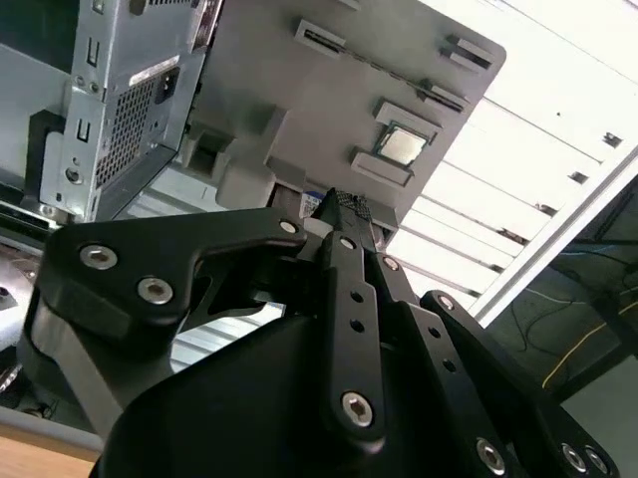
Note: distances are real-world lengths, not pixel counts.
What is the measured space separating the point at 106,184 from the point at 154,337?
0.769 ft

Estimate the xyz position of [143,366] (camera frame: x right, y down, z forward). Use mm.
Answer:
(-30, 23, 69)

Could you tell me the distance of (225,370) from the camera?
0.068 metres

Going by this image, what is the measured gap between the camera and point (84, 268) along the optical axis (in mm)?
69

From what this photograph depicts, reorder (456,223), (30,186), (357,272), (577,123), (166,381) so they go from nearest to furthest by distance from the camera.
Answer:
1. (166,381)
2. (357,272)
3. (30,186)
4. (577,123)
5. (456,223)

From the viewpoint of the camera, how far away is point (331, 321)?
3.21 inches

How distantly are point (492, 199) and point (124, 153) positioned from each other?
0.327 metres

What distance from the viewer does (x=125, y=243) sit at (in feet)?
0.257

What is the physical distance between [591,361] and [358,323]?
1.978m

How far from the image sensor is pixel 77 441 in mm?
1066

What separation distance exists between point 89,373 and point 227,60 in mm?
307

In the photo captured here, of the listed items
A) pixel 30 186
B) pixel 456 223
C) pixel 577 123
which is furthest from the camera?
pixel 456 223

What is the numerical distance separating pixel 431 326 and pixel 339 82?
0.273 m

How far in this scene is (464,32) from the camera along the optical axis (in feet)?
0.991

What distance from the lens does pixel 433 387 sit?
7.7cm

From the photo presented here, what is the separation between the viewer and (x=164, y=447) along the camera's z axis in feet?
0.171

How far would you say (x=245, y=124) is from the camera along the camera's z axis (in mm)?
348

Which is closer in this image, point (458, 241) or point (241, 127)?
point (241, 127)

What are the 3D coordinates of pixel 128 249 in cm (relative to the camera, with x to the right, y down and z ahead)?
(-3.7, 0.2, 7.8)

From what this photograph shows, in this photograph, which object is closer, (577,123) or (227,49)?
(227,49)

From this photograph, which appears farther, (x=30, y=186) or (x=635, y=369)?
(x=635, y=369)

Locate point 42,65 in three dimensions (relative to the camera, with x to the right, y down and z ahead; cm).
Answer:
(-12.9, -8.1, 18.4)

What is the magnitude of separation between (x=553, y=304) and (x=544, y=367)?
35.8 centimetres
